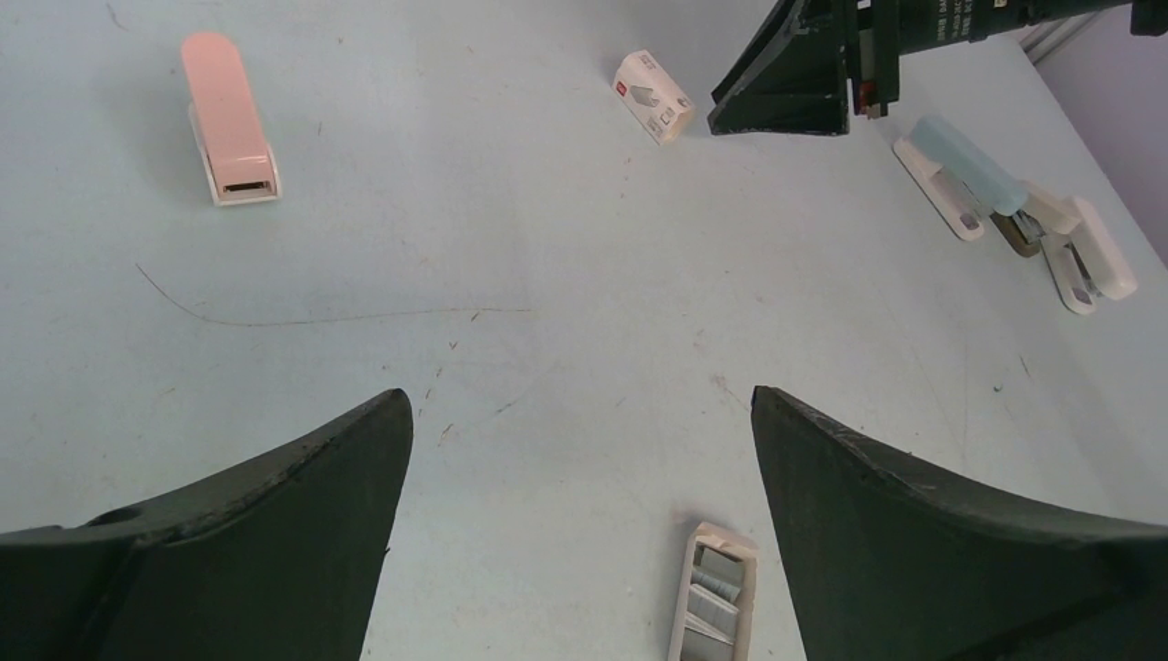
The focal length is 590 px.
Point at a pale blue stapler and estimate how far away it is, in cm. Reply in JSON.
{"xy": [964, 165], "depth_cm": 46.3}
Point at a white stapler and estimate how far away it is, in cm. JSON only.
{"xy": [1088, 255], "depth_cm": 48.9}
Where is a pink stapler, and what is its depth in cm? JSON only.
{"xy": [230, 117], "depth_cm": 24.5}
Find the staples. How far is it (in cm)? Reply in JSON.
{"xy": [716, 605], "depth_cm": 26.1}
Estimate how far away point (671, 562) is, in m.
0.27
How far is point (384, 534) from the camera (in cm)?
12.9
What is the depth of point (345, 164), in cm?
29.7
